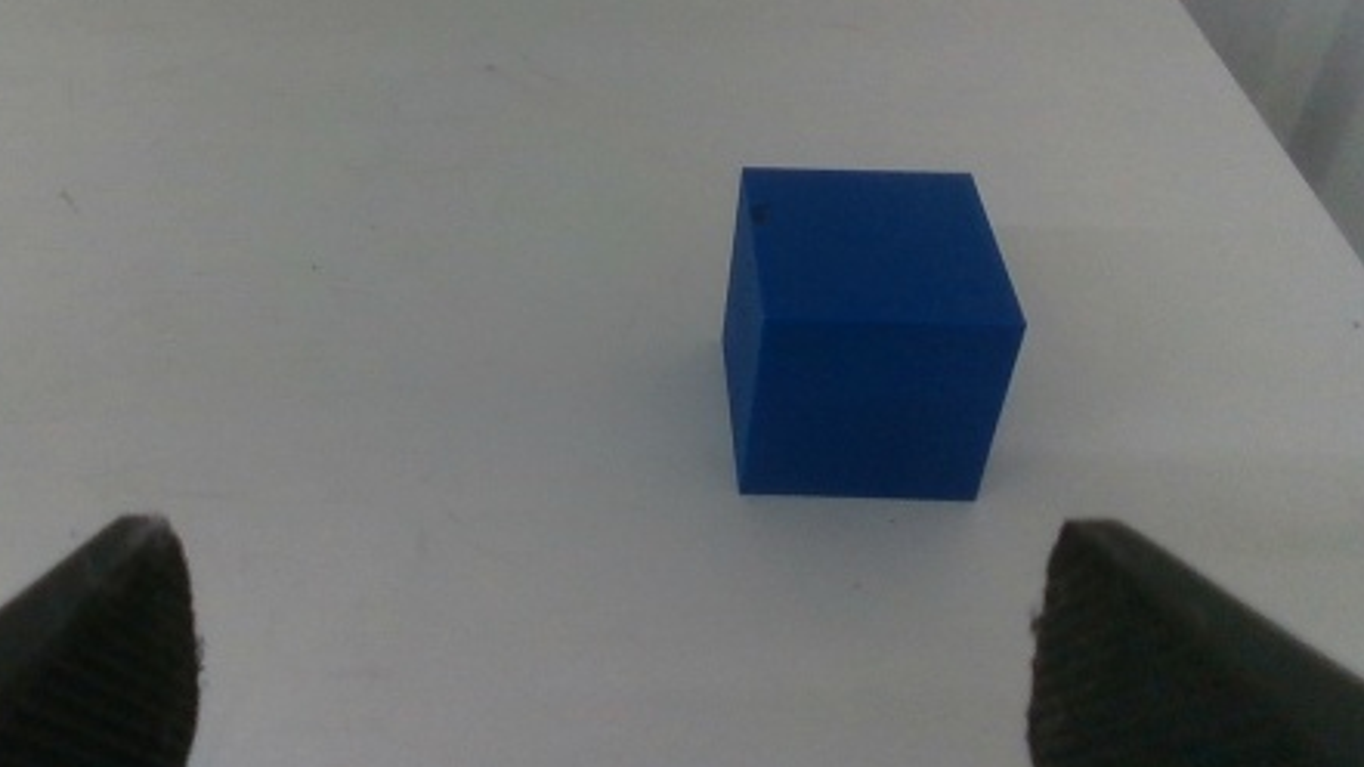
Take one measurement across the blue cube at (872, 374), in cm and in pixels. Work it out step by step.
True size ≈ 7.0 cm
Endpoints: (868, 494), (880, 170)
Apparent size = sqrt((880 - 868)^2 + (494 - 170)^2) = 324 px
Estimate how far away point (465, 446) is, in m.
0.315
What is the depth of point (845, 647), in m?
0.278
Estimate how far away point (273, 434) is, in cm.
31.7
